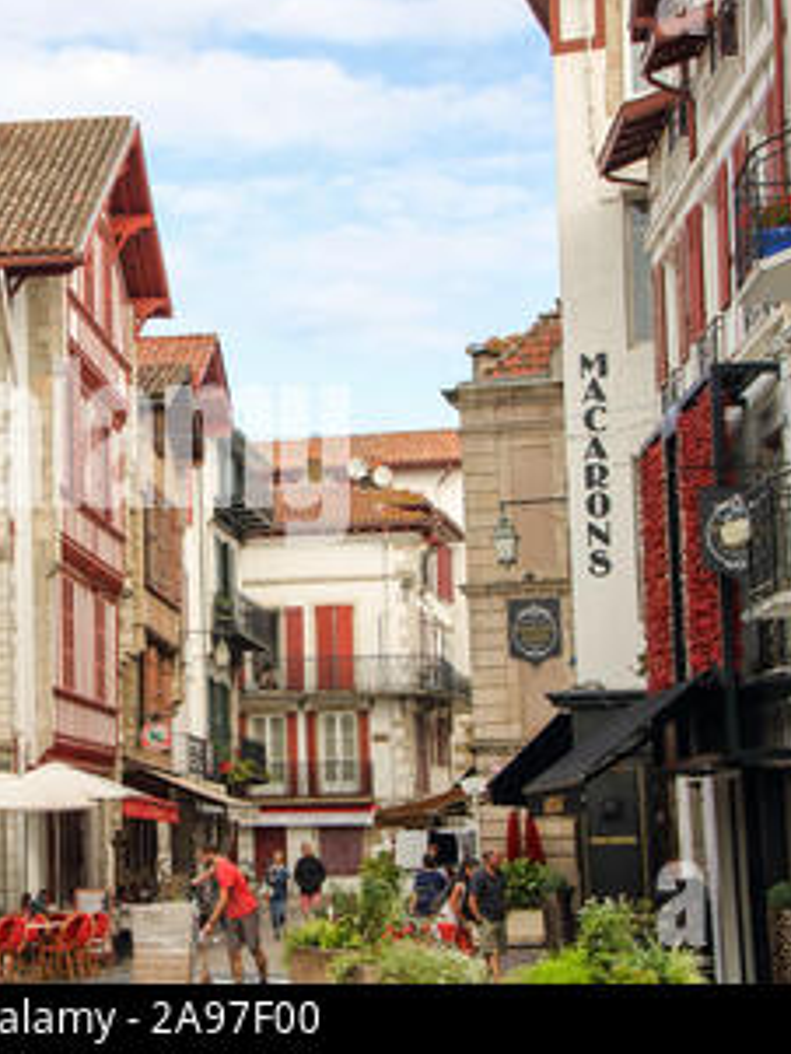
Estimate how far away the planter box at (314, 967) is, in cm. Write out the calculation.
Opposite edges: (287, 955), (336, 955)
Actual size ≈ 38.0 cm
Apparent size = 336 − 287 = 49 px
Focal length ≈ 2220 px
Distance from the camera = focal length × actual size / apparent size = 2220 × 38.0 / 49 = 1721.6 cm
